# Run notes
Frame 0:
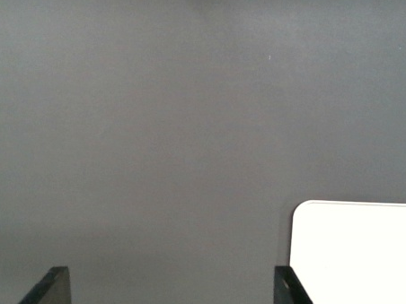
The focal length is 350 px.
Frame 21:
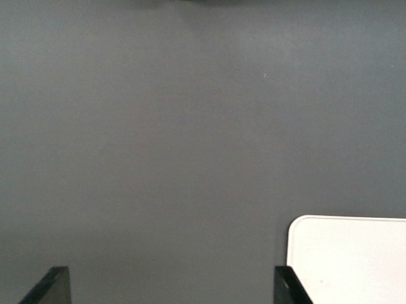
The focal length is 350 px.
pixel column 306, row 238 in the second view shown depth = 629 mm.
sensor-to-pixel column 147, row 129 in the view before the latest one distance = 605 mm.
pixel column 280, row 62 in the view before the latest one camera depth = 594 mm.
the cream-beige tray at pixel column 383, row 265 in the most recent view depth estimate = 634 mm.
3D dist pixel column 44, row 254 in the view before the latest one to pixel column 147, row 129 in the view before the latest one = 305 mm.
